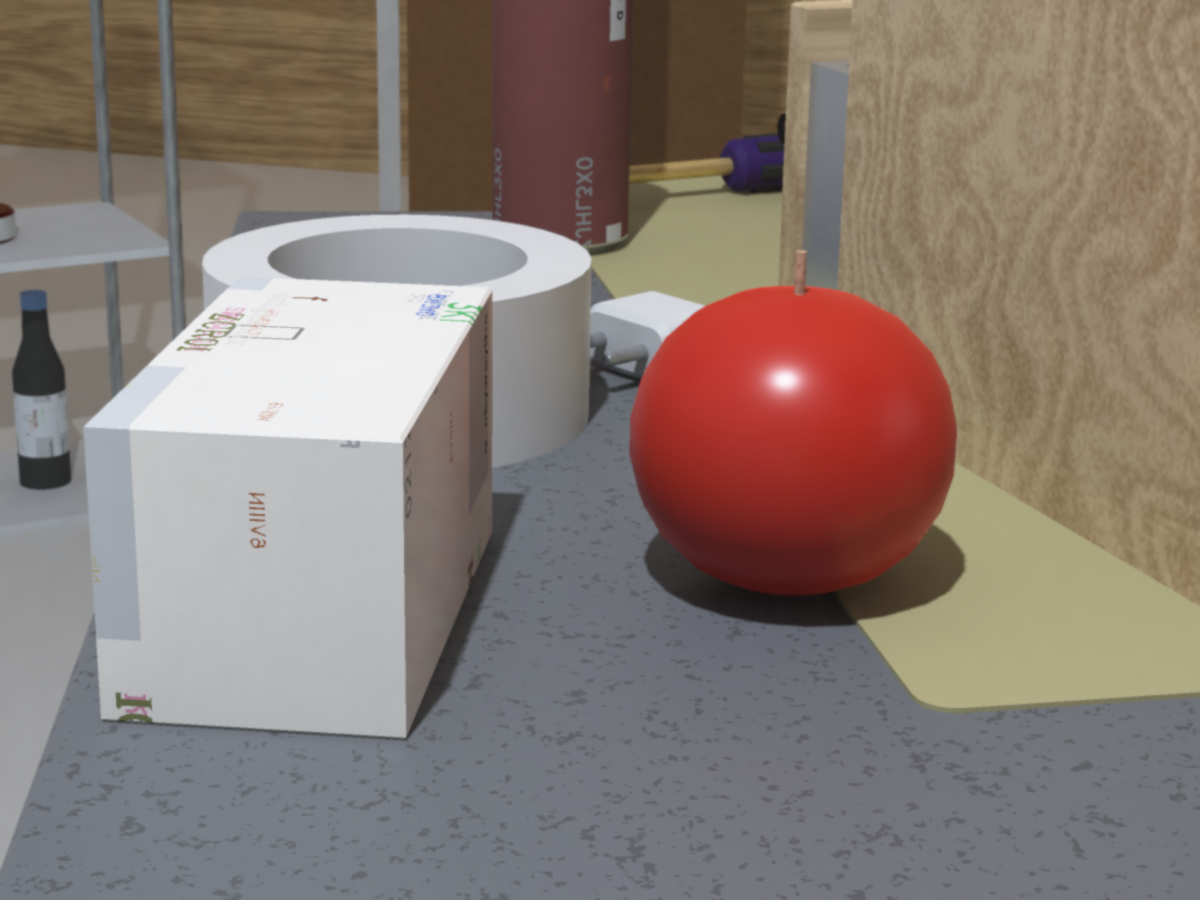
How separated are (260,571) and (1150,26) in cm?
24.6

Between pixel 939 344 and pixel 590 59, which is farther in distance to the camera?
pixel 590 59

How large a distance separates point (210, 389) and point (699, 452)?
0.363 ft

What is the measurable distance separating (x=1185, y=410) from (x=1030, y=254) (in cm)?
7.3

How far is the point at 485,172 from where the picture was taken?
9.593ft

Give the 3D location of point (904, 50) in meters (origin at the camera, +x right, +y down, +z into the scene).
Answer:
(0.086, -0.113, 0.629)

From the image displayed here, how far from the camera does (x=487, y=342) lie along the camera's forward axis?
0.55 metres

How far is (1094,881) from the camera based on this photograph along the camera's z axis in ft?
1.34

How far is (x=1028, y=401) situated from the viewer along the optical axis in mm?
589

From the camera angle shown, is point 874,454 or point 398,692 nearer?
point 398,692

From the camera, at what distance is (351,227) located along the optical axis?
68.4 cm

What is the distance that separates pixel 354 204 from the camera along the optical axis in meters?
4.14

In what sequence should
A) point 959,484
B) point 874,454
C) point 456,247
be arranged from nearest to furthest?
point 874,454 < point 959,484 < point 456,247

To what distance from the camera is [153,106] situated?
4.50 metres

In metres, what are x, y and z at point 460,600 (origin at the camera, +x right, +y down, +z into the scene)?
(-0.033, 0.035, 0.522)

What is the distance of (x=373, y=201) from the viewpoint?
416.6cm

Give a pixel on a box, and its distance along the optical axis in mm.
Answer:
[293,507], 443 mm

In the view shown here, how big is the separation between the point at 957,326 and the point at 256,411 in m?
0.24
